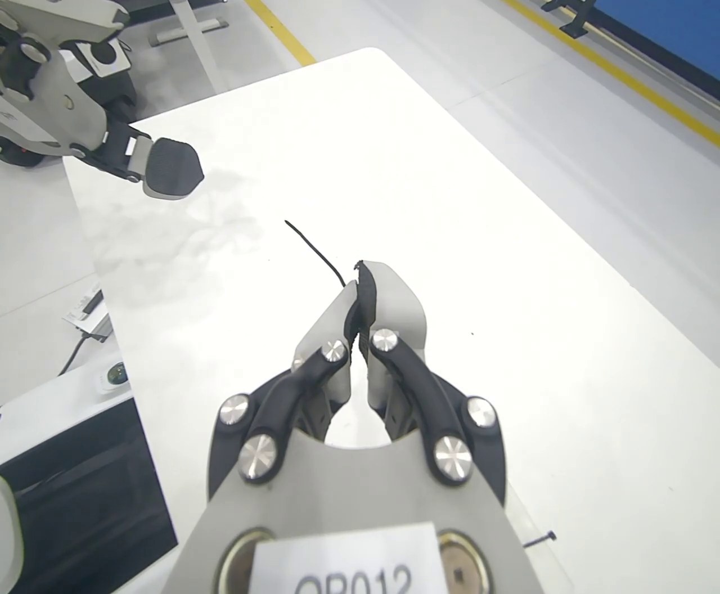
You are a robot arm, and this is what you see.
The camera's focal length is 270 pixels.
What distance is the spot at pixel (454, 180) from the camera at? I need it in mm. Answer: 391
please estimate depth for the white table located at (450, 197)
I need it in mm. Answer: 380
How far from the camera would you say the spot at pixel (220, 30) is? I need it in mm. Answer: 1548
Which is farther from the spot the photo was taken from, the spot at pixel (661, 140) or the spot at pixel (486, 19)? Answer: spot at pixel (486, 19)
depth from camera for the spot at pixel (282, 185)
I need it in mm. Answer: 376
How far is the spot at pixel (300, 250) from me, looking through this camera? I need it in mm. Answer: 340
